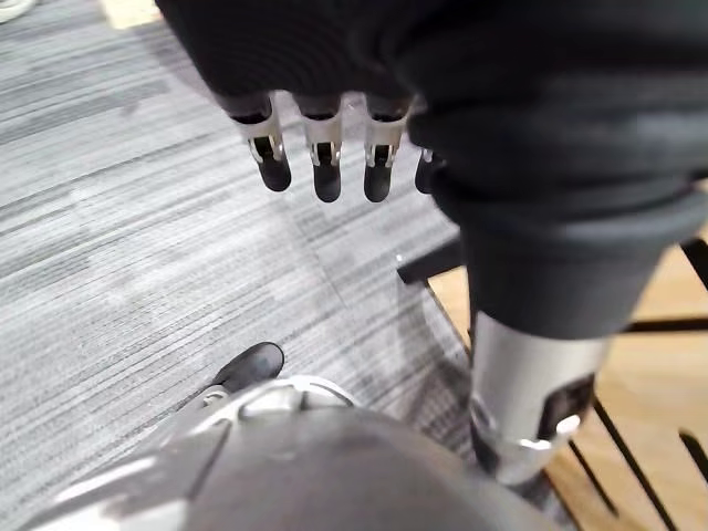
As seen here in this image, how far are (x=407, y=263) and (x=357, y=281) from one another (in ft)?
0.32

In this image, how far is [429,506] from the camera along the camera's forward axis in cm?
8.5

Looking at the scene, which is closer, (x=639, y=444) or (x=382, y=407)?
(x=639, y=444)

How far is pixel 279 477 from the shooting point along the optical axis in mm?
105

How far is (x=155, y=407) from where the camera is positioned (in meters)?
0.46

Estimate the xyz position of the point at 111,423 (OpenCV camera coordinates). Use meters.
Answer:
(-0.336, 0.196, 0.442)

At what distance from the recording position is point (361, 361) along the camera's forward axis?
546mm

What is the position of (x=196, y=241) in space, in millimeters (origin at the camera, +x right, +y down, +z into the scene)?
(-275, -55, 548)

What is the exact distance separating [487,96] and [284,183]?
0.520 ft

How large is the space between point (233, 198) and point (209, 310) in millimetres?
200

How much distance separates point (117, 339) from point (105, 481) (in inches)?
17.33

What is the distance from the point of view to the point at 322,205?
613mm

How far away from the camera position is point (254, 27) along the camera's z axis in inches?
2.69

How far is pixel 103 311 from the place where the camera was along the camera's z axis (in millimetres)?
486

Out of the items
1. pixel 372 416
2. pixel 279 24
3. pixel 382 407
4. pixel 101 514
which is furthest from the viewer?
pixel 382 407

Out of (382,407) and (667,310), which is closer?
(667,310)

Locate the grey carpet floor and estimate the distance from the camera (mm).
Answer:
(132, 222), 540 mm

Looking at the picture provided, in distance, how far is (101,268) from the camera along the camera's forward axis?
0.51 metres
